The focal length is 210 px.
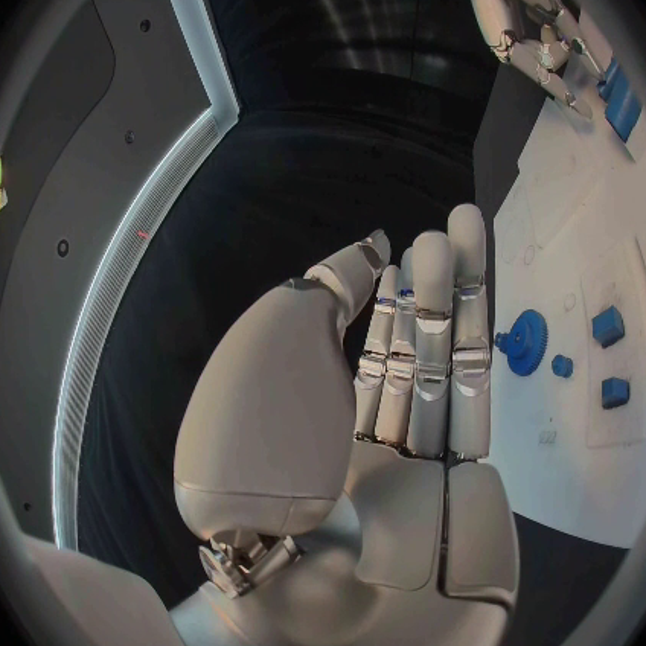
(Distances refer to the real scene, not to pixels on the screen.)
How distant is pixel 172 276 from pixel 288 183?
0.713m

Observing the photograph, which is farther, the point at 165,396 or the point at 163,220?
the point at 163,220

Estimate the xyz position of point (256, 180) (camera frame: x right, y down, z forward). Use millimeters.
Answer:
(-370, -624, 1008)

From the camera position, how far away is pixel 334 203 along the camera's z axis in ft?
2.720

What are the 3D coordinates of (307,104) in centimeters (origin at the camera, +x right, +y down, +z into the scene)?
(-13.7, -131.8, 122.9)

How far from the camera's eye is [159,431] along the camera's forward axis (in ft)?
2.265

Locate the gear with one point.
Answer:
(524, 343)

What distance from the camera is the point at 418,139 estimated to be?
896mm

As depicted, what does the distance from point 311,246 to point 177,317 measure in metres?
0.668

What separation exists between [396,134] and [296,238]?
77.7cm

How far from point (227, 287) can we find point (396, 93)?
129.8cm

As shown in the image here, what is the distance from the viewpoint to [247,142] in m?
1.212

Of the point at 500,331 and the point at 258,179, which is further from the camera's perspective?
the point at 258,179

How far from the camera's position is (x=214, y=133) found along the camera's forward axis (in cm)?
133.1

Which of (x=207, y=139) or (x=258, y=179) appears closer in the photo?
(x=258, y=179)

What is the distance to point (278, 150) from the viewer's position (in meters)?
1.073

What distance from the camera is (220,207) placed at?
39.43 inches

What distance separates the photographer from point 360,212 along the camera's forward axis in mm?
786
